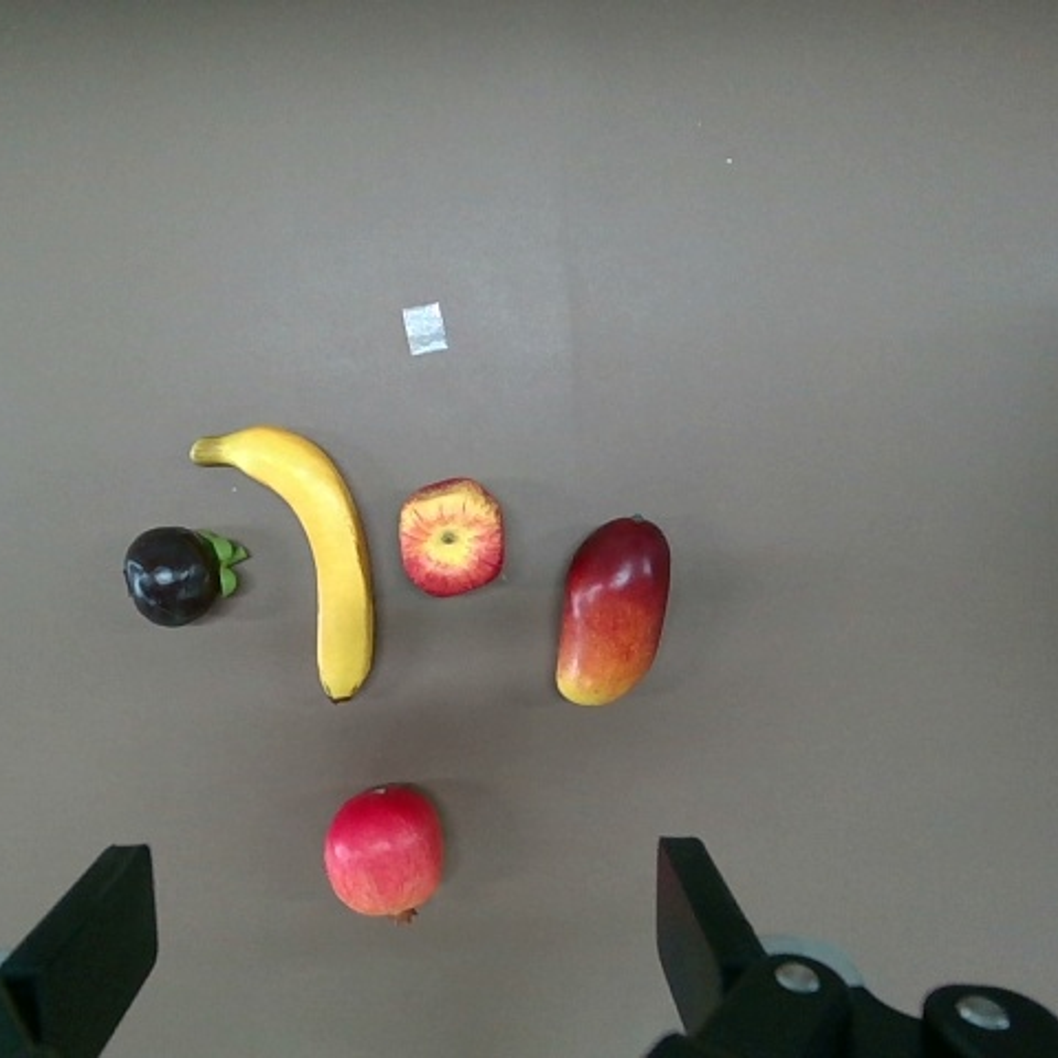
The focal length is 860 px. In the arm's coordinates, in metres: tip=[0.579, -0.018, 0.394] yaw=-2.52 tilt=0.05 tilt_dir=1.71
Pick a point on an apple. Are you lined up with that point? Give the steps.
Apple: pixel (450, 519)
Going straight down, the gripper lands at: (462, 565)
Offset right in the picture ≈ -0.007 m
Offset up in the picture ≈ 0.027 m
Picture right, in the arm's axes = (cos(yaw), sin(yaw)) = (cos(-2.52), sin(-2.52)) = (-0.813, -0.582)
Picture up, in the arm's axes = (-sin(yaw), cos(yaw)) = (0.582, -0.813)
Move = offset right × picture right + offset up × picture up = -0.007 × (-0.813, -0.582) + 0.027 × (0.582, -0.813) = (0.021, -0.018) m
New position = tip + move = (0.579, -0.018) + (0.021, -0.018) = (0.600, -0.036) m
Length of the move = √(0.021² + (-0.018)²) = 0.028 m
Lined up (within 0.02 m)? 0.028 ≥ 0.02, so no
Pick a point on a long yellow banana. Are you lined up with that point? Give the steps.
Long yellow banana: pixel (274, 457)
Going straight down, the gripper lands at: (462, 565)
Offset right in the picture ≈ -0.115 m
Offset up in the picture ≈ 0.064 m
Picture right, in the arm's axes = (cos(yaw), sin(yaw)) = (cos(-2.52), sin(-2.52)) = (-0.813, -0.582)
Picture up, in the arm's axes = (-sin(yaw), cos(yaw)) = (0.582, -0.813)
Move = offset right × picture right + offset up × picture up = -0.115 × (-0.813, -0.582) + 0.064 × (0.582, -0.813) = (0.131, 0.015) m
New position = tip + move = (0.579, -0.018) + (0.131, 0.015) = (0.710, -0.003) m
Length of the move = √(0.131² + 0.015²) = 0.132 m
Lined up (within 0.02 m)? 0.132 ≥ 0.02, so no
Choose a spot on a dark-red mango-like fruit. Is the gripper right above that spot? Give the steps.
Dark-red mango-like fruit: pixel (618, 578)
Going straight down, the gripper lands at: (462, 565)
Offset right in the picture ≈ 0.091 m
Offset up in the picture ≈ -0.011 m
Picture right, in the arm's axes = (cos(yaw), sin(yaw)) = (cos(-2.52), sin(-2.52)) = (-0.813, -0.582)
Picture up, in the arm's axes = (-sin(yaw), cos(yaw)) = (0.582, -0.813)
Move = offset right × picture right + offset up × picture up = 0.091 × (-0.813, -0.582) + (-0.011) × (0.582, -0.813) = (-0.080, -0.044) m
New position = tip + move = (0.579, -0.018) + (-0.080, -0.044) = (0.499, -0.062) m
Length of the move = √((-0.080)² + (-0.044)²) = 0.091 m
Lined up (within 0.02 m)? 0.091 ≥ 0.02, so no
